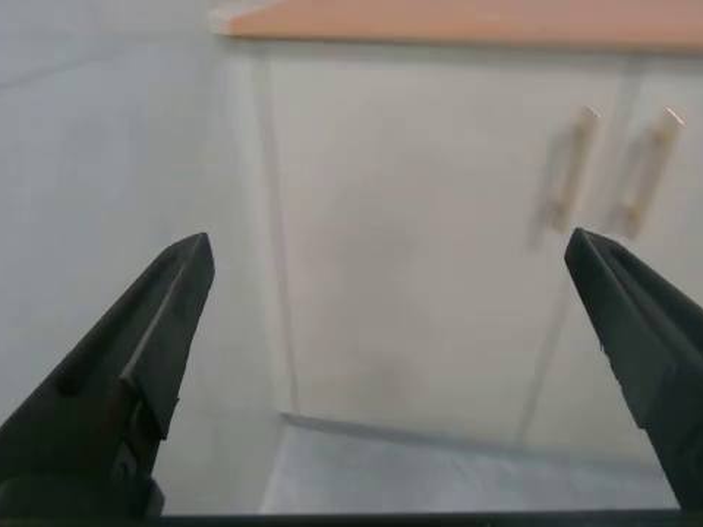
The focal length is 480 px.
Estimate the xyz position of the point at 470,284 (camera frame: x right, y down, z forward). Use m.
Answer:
(0.160, 0.028, 0.648)

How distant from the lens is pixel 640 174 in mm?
530

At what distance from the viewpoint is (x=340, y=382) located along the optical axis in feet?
2.625

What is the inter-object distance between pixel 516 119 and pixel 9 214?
464 millimetres

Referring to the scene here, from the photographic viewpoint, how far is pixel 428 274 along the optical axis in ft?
2.134

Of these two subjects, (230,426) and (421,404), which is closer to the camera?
(230,426)

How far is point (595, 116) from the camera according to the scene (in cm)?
50.4

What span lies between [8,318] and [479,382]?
2.066 ft

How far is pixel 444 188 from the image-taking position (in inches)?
22.76

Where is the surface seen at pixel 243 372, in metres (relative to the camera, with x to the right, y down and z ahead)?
(-0.151, 0.153, 0.677)

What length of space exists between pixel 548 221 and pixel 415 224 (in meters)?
0.161

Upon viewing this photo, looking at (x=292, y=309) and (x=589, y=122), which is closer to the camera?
(x=589, y=122)

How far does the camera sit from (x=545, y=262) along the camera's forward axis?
61.1cm

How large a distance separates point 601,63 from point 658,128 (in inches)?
3.80

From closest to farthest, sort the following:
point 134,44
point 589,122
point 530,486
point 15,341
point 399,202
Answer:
1. point 15,341
2. point 134,44
3. point 589,122
4. point 399,202
5. point 530,486

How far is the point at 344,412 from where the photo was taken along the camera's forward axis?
2.750 feet

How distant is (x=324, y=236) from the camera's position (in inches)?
25.48

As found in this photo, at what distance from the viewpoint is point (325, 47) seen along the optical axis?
518mm

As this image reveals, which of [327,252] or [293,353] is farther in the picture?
[293,353]

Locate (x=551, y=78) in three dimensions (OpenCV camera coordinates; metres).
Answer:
(0.204, -0.190, 0.490)

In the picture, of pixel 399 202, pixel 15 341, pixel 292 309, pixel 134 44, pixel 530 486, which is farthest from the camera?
pixel 530 486

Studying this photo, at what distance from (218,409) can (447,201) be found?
0.382 meters

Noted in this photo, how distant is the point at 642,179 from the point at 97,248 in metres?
0.547
